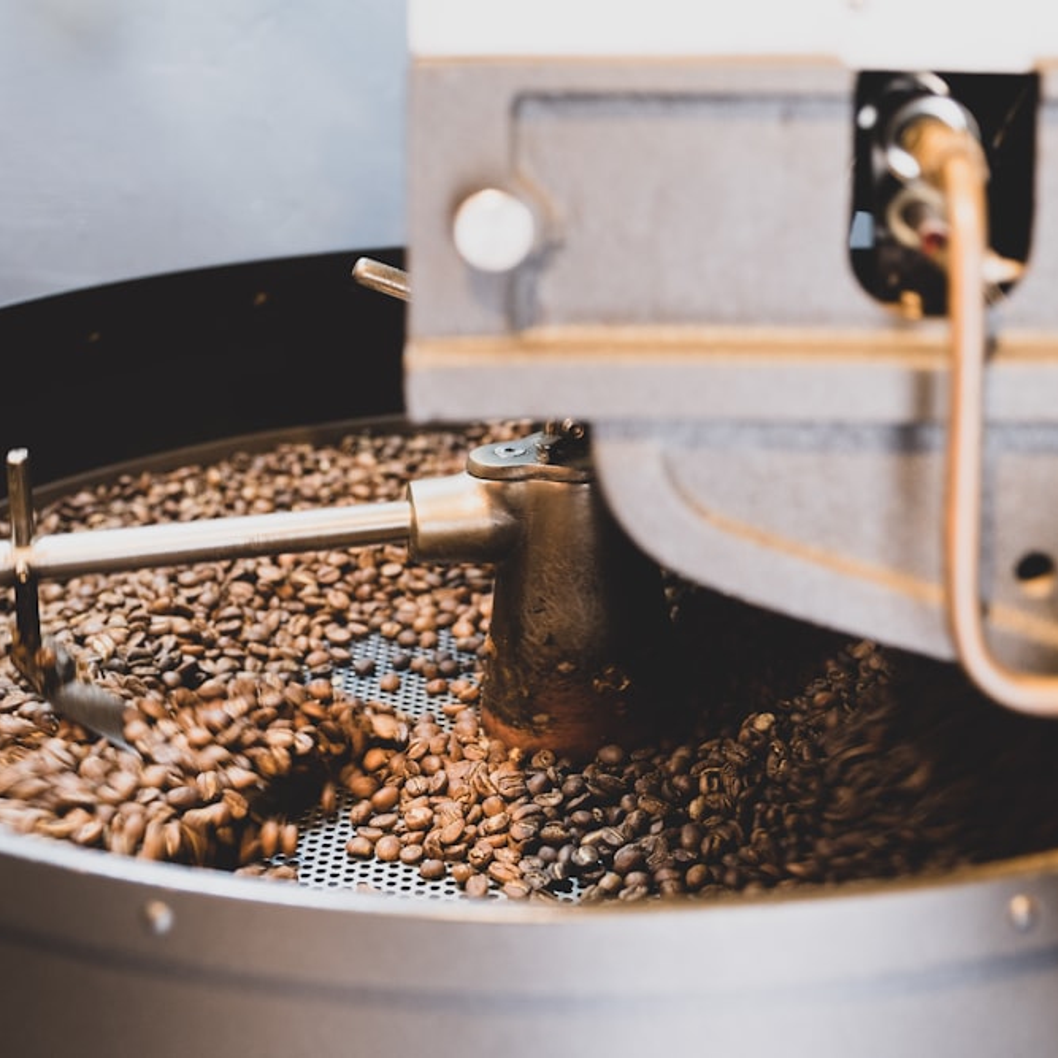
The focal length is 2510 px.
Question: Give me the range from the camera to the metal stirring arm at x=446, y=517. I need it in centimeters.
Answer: That's 89.1 centimeters.

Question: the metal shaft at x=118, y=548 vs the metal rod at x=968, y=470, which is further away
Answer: My answer is the metal shaft.

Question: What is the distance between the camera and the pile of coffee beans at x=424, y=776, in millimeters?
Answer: 933 millimeters or so.

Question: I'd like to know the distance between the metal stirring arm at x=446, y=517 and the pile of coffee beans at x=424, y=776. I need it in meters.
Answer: Close to 0.105 meters.

